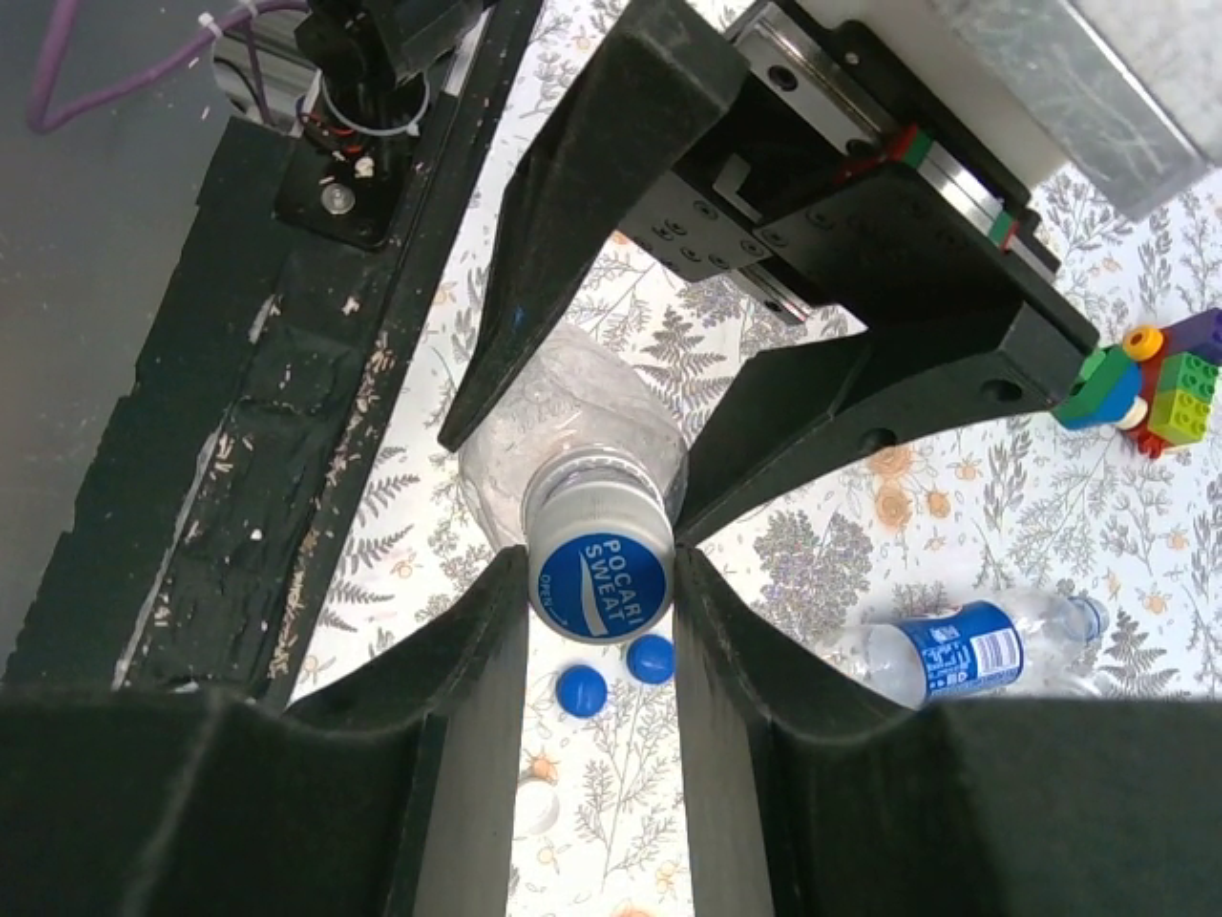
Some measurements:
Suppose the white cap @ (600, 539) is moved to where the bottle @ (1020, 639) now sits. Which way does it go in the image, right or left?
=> right
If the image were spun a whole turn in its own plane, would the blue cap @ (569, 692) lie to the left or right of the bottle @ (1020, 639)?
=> left
